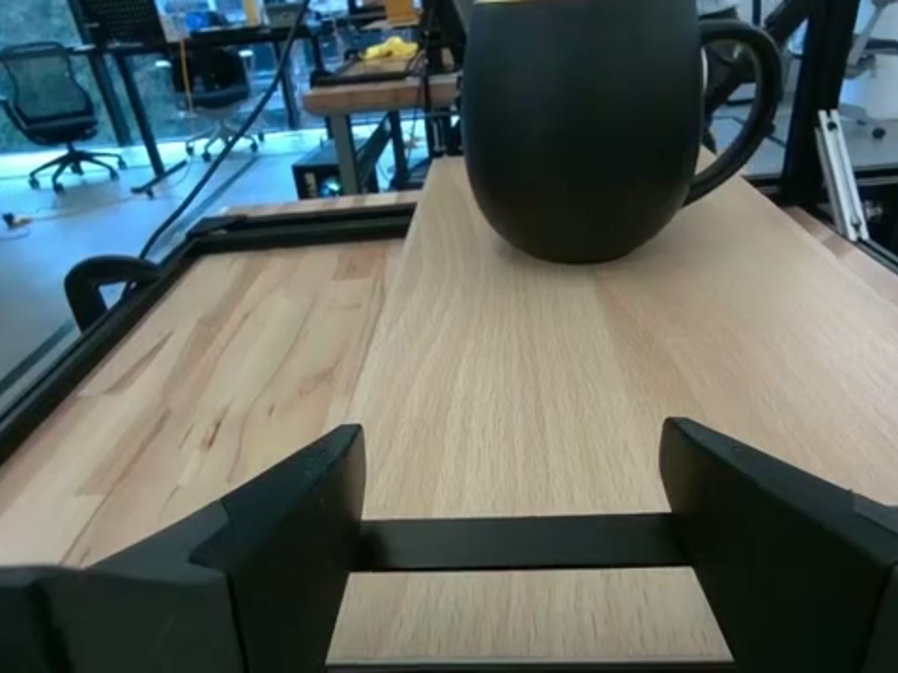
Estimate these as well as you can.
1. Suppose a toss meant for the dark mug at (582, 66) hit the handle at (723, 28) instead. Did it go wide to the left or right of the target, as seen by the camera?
Right.
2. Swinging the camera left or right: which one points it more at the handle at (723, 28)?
Right.
